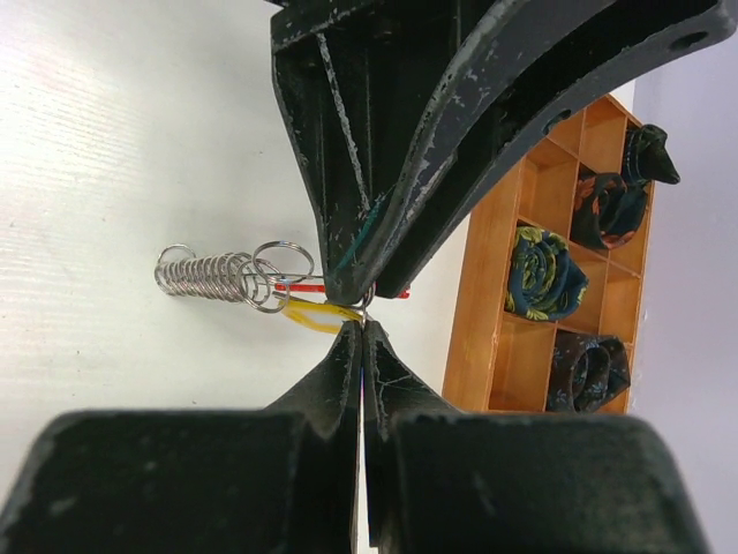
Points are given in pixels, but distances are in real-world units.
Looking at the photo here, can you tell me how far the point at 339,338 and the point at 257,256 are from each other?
0.608ft

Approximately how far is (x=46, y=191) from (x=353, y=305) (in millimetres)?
190

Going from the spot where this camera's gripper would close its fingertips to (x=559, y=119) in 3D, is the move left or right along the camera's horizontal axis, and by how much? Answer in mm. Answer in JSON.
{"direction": "right", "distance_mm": 54}

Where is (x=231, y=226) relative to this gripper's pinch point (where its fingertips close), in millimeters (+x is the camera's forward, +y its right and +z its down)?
(138, -86, -50)

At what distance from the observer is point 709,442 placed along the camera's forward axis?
504 millimetres

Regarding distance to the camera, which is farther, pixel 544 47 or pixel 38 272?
pixel 38 272

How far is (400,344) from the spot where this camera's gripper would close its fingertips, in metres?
0.230

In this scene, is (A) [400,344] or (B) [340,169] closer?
(B) [340,169]

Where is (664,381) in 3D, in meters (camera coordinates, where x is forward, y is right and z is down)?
(0.549, 0.364, 0.127)

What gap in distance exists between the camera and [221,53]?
28.0 cm

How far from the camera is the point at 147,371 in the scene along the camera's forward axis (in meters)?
0.261

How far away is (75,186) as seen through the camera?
0.238 meters

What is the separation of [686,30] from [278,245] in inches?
9.72

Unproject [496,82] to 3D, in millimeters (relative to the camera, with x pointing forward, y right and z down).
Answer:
(95, 27, -42)

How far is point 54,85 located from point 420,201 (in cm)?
22.3

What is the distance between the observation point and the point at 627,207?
463mm

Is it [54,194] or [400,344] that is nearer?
[54,194]

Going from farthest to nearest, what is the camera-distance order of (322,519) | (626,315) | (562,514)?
1. (626,315)
2. (322,519)
3. (562,514)

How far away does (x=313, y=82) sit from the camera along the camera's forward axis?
0.135m

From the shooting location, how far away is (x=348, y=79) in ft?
0.397

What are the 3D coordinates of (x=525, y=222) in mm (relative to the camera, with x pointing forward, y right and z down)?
(394, 137, -49)

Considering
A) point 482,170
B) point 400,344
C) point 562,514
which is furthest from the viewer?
point 400,344

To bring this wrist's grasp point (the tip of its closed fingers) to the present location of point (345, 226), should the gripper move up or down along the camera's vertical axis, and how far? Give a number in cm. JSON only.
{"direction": "up", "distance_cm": 3.3}

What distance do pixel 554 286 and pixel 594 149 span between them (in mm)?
203

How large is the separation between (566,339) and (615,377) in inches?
2.95

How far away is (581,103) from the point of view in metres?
0.118

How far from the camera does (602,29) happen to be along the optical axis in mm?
100
